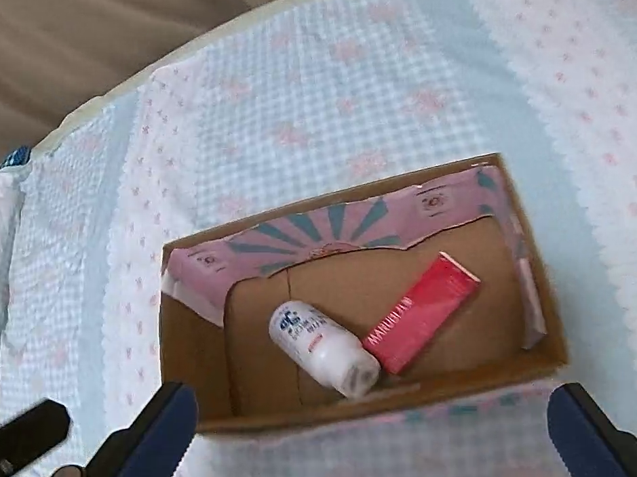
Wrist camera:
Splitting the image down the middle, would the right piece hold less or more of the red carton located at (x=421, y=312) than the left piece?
more
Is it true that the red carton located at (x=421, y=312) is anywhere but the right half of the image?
no
